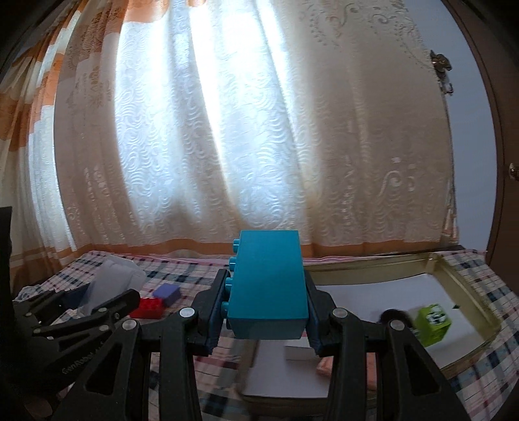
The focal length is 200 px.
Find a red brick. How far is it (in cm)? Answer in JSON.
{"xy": [150, 307], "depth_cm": 25.5}
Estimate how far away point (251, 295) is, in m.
0.092
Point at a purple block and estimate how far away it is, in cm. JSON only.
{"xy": [167, 294], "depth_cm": 28.8}
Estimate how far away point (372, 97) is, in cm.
25.0
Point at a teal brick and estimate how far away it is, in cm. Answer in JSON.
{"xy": [269, 285], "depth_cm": 9.6}
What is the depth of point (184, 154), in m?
0.359
